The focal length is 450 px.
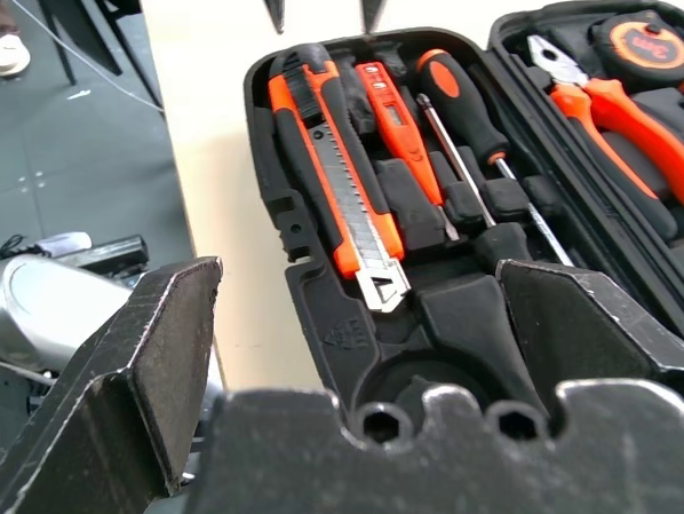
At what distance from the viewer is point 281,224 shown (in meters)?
0.19

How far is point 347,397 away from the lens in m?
0.16

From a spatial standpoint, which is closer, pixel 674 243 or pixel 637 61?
pixel 674 243

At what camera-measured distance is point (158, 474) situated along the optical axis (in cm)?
6.6

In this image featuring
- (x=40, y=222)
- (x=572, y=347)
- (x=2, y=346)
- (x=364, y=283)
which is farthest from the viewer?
(x=40, y=222)

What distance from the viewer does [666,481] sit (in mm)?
44

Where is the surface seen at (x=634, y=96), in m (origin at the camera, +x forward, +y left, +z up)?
(0.255, -0.163, 0.089)

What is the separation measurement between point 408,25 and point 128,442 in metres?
0.33

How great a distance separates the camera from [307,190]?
209mm

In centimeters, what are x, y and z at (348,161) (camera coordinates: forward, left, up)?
(21.1, -0.3, 4.4)

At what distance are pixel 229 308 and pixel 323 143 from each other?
8.8 centimetres

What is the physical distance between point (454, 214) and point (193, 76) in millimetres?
191

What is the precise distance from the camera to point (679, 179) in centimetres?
22.5

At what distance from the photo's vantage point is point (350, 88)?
246 mm

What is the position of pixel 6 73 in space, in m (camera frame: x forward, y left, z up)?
(1.359, 1.030, 0.562)

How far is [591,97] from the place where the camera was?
0.820 feet

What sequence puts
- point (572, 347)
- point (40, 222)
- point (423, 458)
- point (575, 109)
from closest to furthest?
point (423, 458) → point (572, 347) → point (575, 109) → point (40, 222)

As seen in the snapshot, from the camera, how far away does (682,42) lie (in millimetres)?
276

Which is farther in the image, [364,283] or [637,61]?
[637,61]

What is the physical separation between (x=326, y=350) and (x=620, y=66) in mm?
239

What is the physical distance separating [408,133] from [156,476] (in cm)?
20.1

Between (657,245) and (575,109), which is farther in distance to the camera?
(575,109)

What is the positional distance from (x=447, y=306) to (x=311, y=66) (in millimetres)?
142
